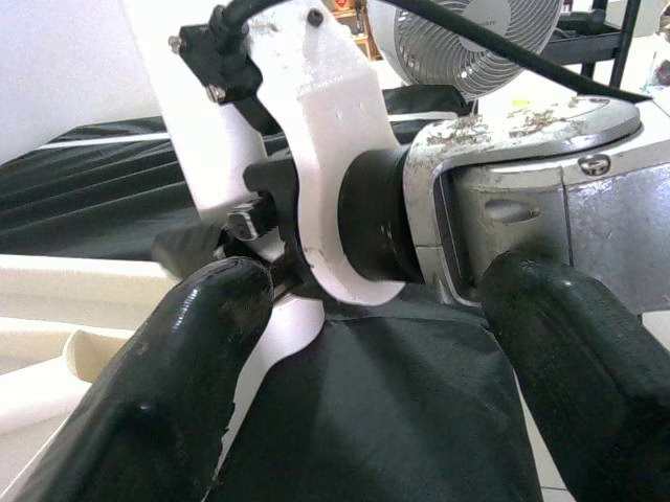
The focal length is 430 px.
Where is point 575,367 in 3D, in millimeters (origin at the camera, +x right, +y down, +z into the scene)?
(36, 19, 65)

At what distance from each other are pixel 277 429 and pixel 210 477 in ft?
0.552

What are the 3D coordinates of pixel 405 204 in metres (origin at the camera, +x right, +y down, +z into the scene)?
(0.018, -0.011, 0.114)

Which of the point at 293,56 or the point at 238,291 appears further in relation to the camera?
the point at 293,56

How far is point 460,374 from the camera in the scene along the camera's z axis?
0.773ft

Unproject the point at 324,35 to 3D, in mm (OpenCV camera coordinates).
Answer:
(-4, -65, 131)

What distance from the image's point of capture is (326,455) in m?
0.211

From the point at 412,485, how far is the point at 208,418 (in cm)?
15.8

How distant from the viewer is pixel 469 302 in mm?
115

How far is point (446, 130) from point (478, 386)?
16.2cm

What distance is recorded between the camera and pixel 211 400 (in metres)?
0.069

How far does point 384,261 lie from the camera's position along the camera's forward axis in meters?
0.128

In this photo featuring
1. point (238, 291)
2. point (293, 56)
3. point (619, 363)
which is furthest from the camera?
point (293, 56)

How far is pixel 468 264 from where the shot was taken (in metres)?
0.114

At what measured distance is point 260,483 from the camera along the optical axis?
20.5cm

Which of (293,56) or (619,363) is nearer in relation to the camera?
(619,363)

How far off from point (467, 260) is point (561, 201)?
30mm

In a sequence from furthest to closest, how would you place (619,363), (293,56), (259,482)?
1. (259,482)
2. (293,56)
3. (619,363)

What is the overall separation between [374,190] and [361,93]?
38 mm

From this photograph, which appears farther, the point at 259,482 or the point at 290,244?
the point at 259,482

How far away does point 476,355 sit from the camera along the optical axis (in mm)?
242

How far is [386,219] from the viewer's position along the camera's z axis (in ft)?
0.396

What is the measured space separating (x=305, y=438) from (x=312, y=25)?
19.1 centimetres
